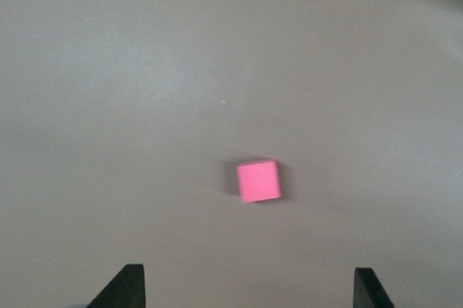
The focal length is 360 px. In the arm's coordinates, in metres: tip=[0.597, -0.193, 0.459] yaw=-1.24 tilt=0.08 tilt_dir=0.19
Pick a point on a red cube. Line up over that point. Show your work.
Red cube: pixel (257, 181)
Going straight down, the gripper lands at: (263, 190)
Gap right in the picture ≈ -0.010 m
Gap up in the picture ≈ 0.015 m
Picture right, in the arm's axes = (cos(yaw), sin(yaw)) = (cos(-1.24), sin(-1.24)) = (0.325, -0.946)
Picture up, in the arm's axes = (-sin(yaw), cos(yaw)) = (0.946, 0.325)
Move = gap right × picture right + gap up × picture up = -0.010 × (0.325, -0.946) + 0.015 × (0.946, 0.325) = (0.011, 0.014) m
New position = tip + move = (0.597, -0.193) + (0.011, 0.014) = (0.608, -0.179) m
Distance to move = √(0.011² + 0.014²) = 0.018 m
Lined up before moving (within 0.02 m)? 0.018 < 0.02, so yes
